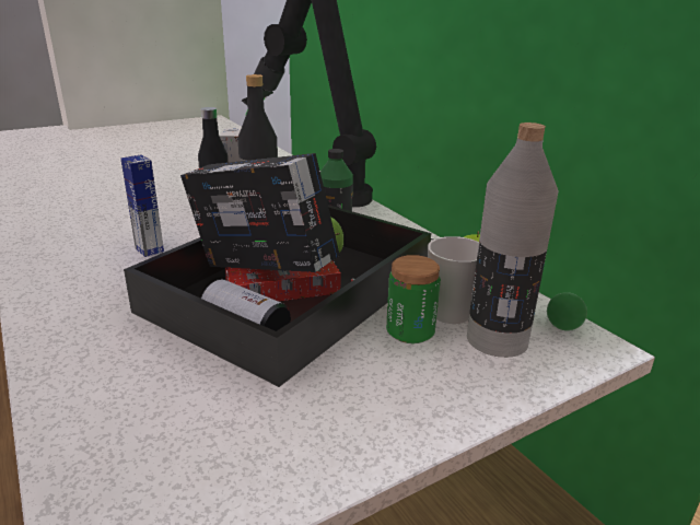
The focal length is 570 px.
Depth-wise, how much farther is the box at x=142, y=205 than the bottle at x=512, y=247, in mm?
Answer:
289
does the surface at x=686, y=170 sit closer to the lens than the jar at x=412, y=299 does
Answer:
Nope
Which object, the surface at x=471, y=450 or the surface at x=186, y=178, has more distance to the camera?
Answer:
surface at x=186, y=178
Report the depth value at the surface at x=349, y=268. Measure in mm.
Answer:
1014
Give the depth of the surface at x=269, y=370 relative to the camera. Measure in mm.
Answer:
720
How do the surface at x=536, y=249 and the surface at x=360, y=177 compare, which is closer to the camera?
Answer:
surface at x=536, y=249
